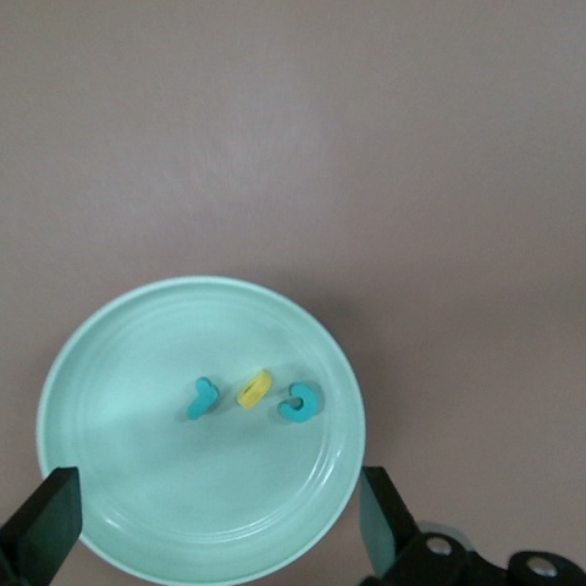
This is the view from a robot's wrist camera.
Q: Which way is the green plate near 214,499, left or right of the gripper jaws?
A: Left.
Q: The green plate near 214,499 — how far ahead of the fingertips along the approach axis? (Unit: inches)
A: 5.4 in.
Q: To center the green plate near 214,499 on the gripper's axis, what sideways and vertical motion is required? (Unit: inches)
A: Left: 0.6 in; down: 3.2 in.
